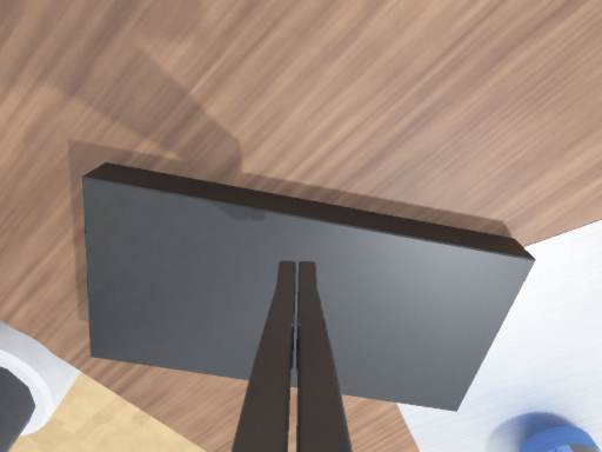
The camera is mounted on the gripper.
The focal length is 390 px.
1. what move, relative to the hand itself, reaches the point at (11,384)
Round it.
left by 19 cm, down by 11 cm, forward by 4 cm
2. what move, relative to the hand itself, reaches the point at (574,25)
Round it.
right by 13 cm, up by 10 cm, forward by 7 cm
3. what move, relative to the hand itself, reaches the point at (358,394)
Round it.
right by 4 cm, down by 12 cm, forward by 4 cm
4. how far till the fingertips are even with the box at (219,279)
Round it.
4 cm
